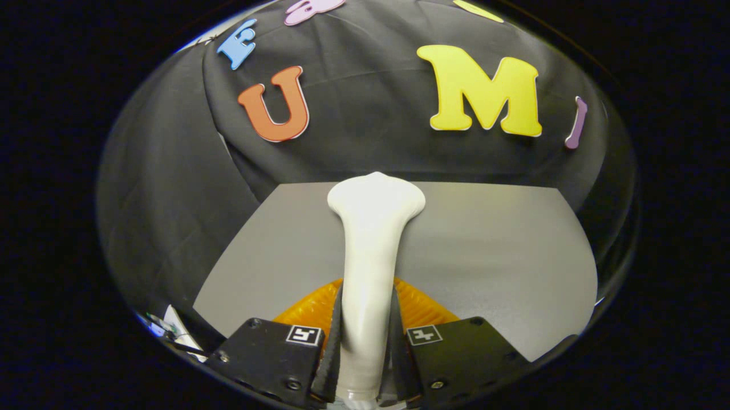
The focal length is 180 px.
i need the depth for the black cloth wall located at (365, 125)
45.3 centimeters
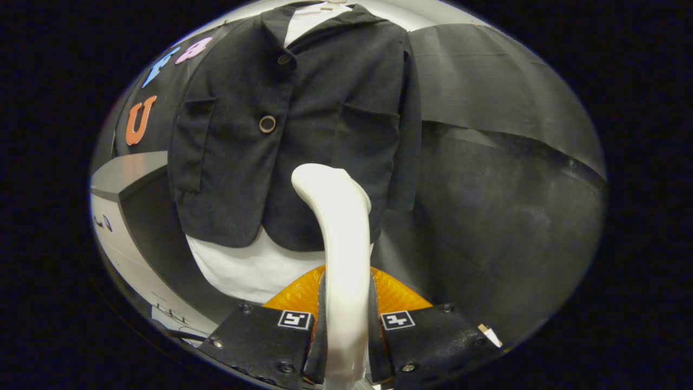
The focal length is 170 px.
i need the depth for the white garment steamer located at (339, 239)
11.8 centimeters
